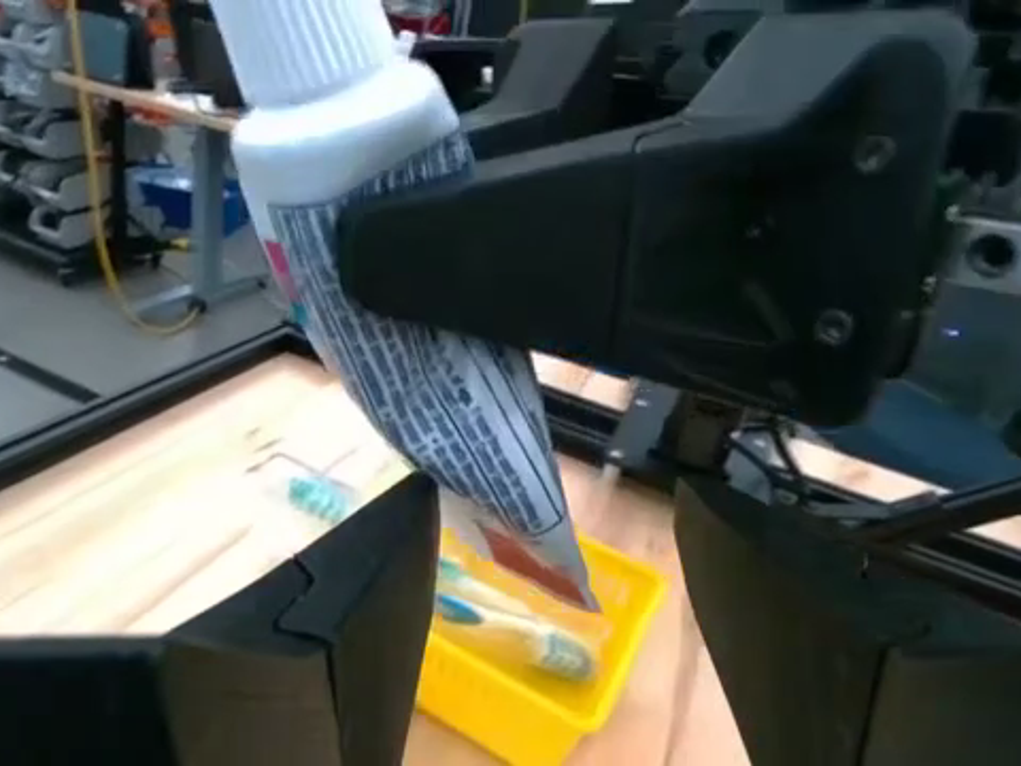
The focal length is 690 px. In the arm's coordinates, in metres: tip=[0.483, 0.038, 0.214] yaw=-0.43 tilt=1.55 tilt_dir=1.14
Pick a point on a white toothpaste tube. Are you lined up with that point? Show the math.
White toothpaste tube: pixel (349, 137)
Spot straight below the gripper: (562, 509)
Gap right in the picture ≈ -0.039 m
Gap up in the picture ≈ -0.010 m (as if seen from straight overhead; perspective puts the point's pixel above the landing spot)
Picture right, in the arm's axes = (cos(yaw), sin(yaw)) = (cos(-0.43), sin(-0.43)) = (0.909, -0.417)
Picture up, in the arm's axes = (-sin(yaw), cos(yaw)) = (0.417, 0.909)
Move = gap right · picture right + gap up · picture up = -0.039 · (0.909, -0.417) + (-0.010) · (0.417, 0.909) = (-0.040, 0.007) m
Goal = tip + move = (0.483, 0.038) + (-0.040, 0.007) = (0.443, 0.045) m
Length of the move = √((-0.040)² + 0.007²) = 0.041 m
Lined up (within 0.02 m)? 0.041 ≥ 0.02, so no
